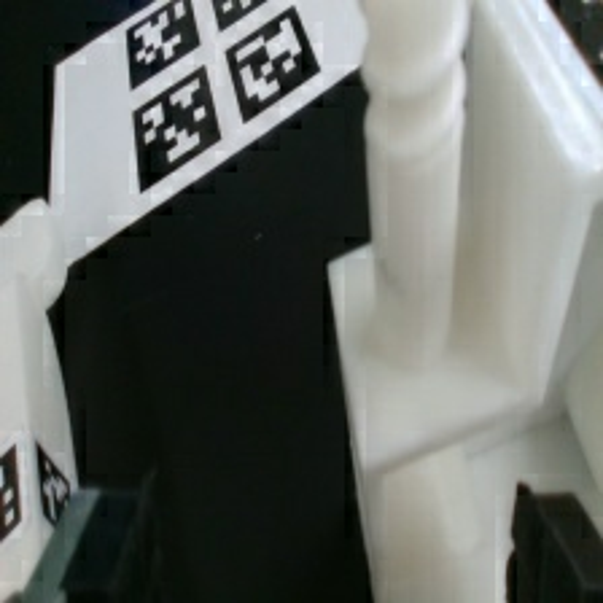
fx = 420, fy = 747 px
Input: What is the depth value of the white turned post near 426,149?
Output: 2.4in or so.
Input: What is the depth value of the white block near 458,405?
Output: 3.1in or so.
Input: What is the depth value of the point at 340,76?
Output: 9.4in or so.
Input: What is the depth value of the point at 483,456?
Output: 5.8in or so.
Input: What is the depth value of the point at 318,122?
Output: 9.0in or so.
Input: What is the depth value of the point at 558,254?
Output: 2.6in or so.
